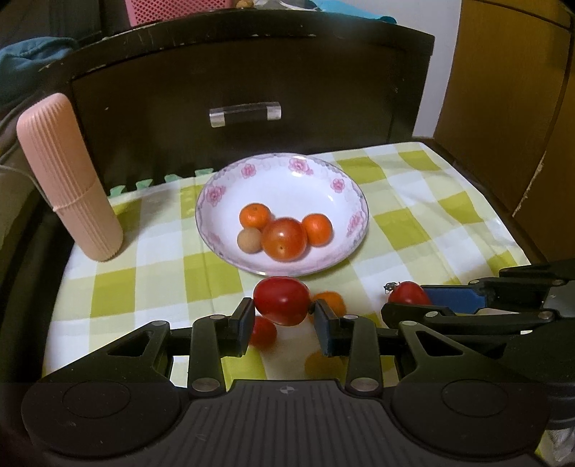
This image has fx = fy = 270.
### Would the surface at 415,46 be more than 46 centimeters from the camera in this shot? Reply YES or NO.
NO

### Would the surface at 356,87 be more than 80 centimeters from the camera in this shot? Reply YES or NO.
NO

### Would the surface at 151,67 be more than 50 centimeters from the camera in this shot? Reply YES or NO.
NO

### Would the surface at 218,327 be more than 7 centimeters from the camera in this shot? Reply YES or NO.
YES

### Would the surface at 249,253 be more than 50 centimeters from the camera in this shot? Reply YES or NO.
NO

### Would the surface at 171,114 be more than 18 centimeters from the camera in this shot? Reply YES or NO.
YES

